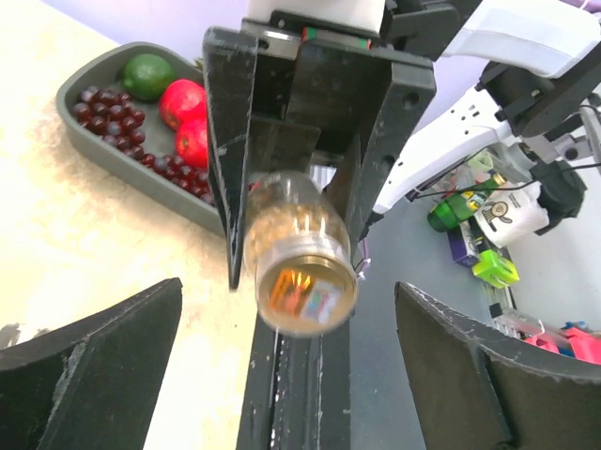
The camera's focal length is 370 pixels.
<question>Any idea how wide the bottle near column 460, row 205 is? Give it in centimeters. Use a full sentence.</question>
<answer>To grasp the bottle near column 460, row 205, the gripper must open about 5.4 cm.</answer>
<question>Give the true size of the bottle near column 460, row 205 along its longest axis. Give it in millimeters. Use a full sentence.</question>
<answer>At full length, the bottle near column 460, row 205 measures close to 189 mm.</answer>
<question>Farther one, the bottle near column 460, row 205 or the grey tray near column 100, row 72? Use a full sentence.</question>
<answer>Measured from the camera, the farther of the bottle near column 460, row 205 and the grey tray near column 100, row 72 is the bottle.</answer>
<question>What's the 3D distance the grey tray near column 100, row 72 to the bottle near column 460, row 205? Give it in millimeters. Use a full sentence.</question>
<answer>The distance separating the grey tray near column 100, row 72 and the bottle near column 460, row 205 is roughly 731 mm.</answer>
